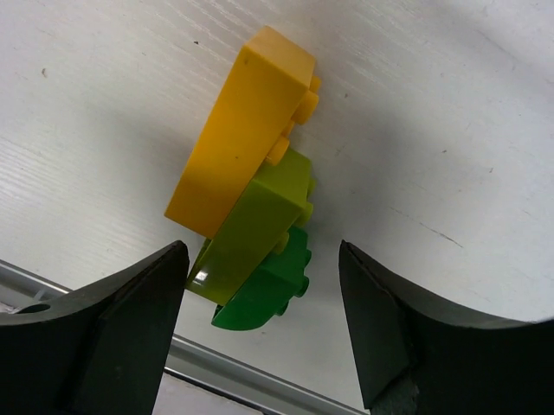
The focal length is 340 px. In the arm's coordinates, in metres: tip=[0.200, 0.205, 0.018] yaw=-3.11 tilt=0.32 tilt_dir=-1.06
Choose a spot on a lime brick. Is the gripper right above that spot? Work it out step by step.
Lime brick: at (260, 220)
Spot straight below the gripper: (262, 250)
Offset right in the image ≈ 0.005 m
Offset up in the image ≈ 0.034 m
Image right, in the arm's axes = (cos(yaw), sin(yaw)) = (cos(-3.11), sin(-3.11)) = (-1.000, -0.032)
Image up, in the arm's axes = (-sin(yaw), cos(yaw)) = (0.032, -1.000)
Move = offset right × image right + offset up × image up = 0.005 × (-1.000, -0.032) + 0.034 × (0.032, -1.000) = (-0.004, -0.034) m
Goal = tip + move = (0.200, 0.205) + (-0.004, -0.034) = (0.196, 0.171) m
Length of the move = √((-0.004)² + (-0.034)²) = 0.034 m
Lined up (within 0.02 m)? 0.034 ≥ 0.02, so no
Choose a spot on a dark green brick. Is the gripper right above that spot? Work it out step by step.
Dark green brick: at (269, 298)
Spot straight below the gripper: (262, 250)
Offset right in the image ≈ 0.007 m
Offset up in the image ≈ -0.004 m
Image right, in the arm's axes = (cos(yaw), sin(yaw)) = (cos(-3.11), sin(-3.11)) = (-1.000, -0.032)
Image up, in the arm's axes = (-sin(yaw), cos(yaw)) = (0.032, -1.000)
Move = offset right × image right + offset up × image up = 0.007 × (-1.000, -0.032) + (-0.004) × (0.032, -1.000) = (-0.007, 0.004) m
Goal = tip + move = (0.200, 0.205) + (-0.007, 0.004) = (0.193, 0.209) m
Length of the move = √((-0.007)² + 0.004²) = 0.008 m
Lined up (within 0.02 m)? 0.008 < 0.02, so yes
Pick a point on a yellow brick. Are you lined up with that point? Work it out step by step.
Yellow brick: at (243, 130)
Spot straight below the gripper: (262, 250)
Offset right in the image ≈ 0.000 m
Offset up in the image ≈ 0.064 m
Image right, in the arm's axes = (cos(yaw), sin(yaw)) = (cos(-3.11), sin(-3.11)) = (-1.000, -0.032)
Image up, in the arm's axes = (-sin(yaw), cos(yaw)) = (0.032, -1.000)
Move = offset right × image right + offset up × image up = 0.000 × (-1.000, -0.032) + 0.064 × (0.032, -1.000) = (0.002, -0.064) m
Goal = tip + move = (0.200, 0.205) + (0.002, -0.064) = (0.202, 0.141) m
Length of the move = √(0.002² + (-0.064)²) = 0.064 m
Lined up (within 0.02 m)? 0.064 ≥ 0.02, so no
